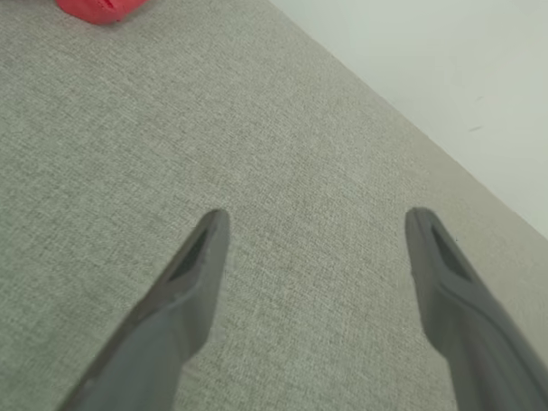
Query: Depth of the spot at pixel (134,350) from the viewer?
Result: 71 mm.
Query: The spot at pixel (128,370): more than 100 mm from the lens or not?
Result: No.
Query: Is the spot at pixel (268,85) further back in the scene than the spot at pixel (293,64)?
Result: No.
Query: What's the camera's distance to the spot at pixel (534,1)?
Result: 516 mm.
